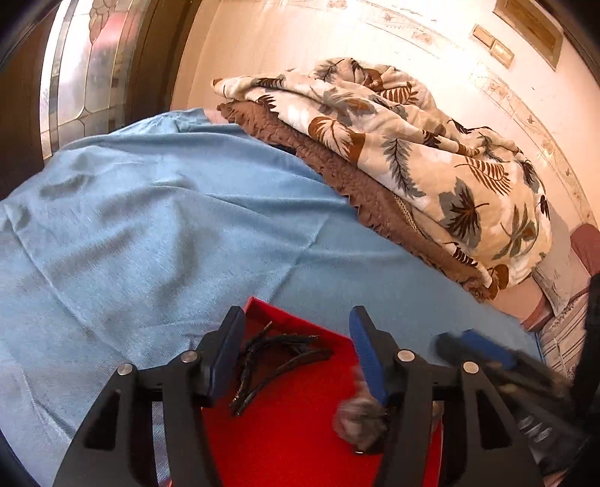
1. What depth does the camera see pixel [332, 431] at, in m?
0.158
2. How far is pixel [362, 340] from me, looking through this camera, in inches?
3.6
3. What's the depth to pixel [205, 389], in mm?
62
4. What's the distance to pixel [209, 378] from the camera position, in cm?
6.6
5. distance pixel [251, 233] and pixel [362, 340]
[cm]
22.8
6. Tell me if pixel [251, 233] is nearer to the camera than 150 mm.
no
